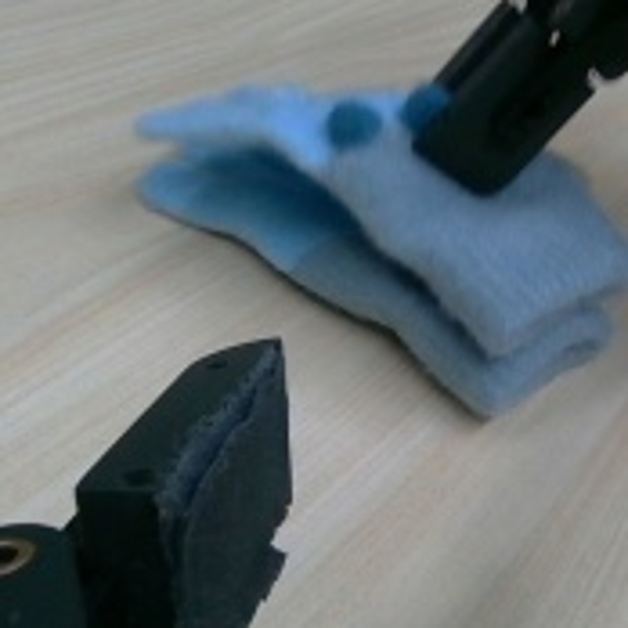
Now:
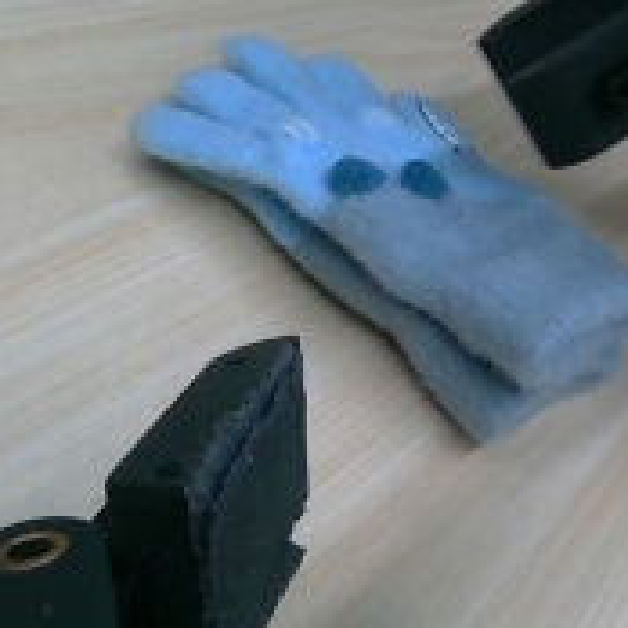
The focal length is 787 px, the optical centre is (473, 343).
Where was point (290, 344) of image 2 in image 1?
[272, 347]
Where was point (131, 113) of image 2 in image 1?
[137, 176]
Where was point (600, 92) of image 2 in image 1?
moved
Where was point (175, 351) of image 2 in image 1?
hidden
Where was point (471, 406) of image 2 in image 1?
[470, 382]
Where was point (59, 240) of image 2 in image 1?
[84, 294]
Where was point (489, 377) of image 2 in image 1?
[482, 359]
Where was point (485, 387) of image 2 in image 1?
[480, 369]
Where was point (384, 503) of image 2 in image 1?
[400, 487]
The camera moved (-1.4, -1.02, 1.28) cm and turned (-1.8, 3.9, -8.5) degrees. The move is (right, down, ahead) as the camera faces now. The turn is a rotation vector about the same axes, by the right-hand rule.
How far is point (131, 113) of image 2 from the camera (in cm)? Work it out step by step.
Match in image 1: (137, 176)
Lens distortion: small
Corrected for the turn = (137, 176) rotated by (1.8, -3.9, 8.5) degrees = (101, 90)
Parallax in x = 101 - 131 = -30 px
Pixels from centre = 101 - 473 = -372 px
Depth = (focal length * move right - pixels from centre * move ahead) / parallax = (787 * (-1.4) - (-372) * 1.28) / (-30) = (-1101.8 - (-476.16)) / (-30) = -625.64 / (-30) = 20.9 cm
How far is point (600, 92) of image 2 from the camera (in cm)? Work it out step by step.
Match in image 1: it moved, so can't triangulate
Estimated depth ~ 16.8 cm
